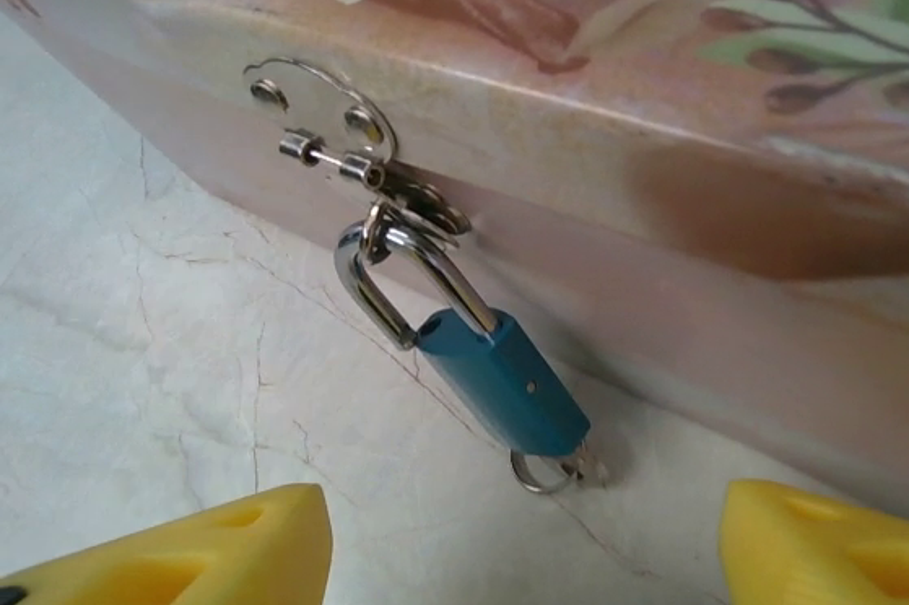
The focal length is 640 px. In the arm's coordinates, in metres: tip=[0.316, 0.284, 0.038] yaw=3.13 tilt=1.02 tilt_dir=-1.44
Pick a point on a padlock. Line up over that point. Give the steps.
Padlock: at (496, 379)
Where the gripper would land: (556, 544)
Offset right in the picture ≈ -0.002 m
Offset up in the picture ≈ 0.019 m
Picture right, in the arm's axes = (cos(yaw), sin(yaw)) = (cos(3.13), sin(3.13)) = (-1.000, 0.012)
Picture up, in the arm's axes = (-sin(yaw), cos(yaw)) = (-0.012, -1.000)
Move = offset right · picture right + offset up · picture up = -0.002 · (-1.000, 0.012) + 0.019 · (-0.012, -1.000) = (0.002, -0.019) m
Target = tip + move = (0.316, 0.284) + (0.002, -0.019) = (0.318, 0.265) m
Distance to move = √(0.002² + (-0.019)²) = 0.019 m
Lined up before moving (within 0.02 m)? 0.019 < 0.02, so yes
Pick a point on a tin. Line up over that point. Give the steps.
Tin: at (732, 322)
Where the gripper would land: (556, 544)
Offset right in the picture ≈ 0.031 m
Offset up in the picture ≈ 0.015 m
Picture right, in the arm's axes = (cos(yaw), sin(yaw)) = (cos(3.13), sin(3.13)) = (-1.000, 0.012)
Picture up, in the arm's axes = (-sin(yaw), cos(yaw)) = (-0.012, -1.000)
Move = offset right · picture right + offset up · picture up = 0.031 · (-1.000, 0.012) + 0.015 · (-0.012, -1.000) = (-0.031, -0.015) m
Target = tip + move = (0.316, 0.284) + (-0.031, -0.015) = (0.285, 0.269) m
Distance to move = √((-0.031)² + (-0.015)²) = 0.034 m
Lined up before moving (within 0.02 m)? 0.034 ≥ 0.02, so no
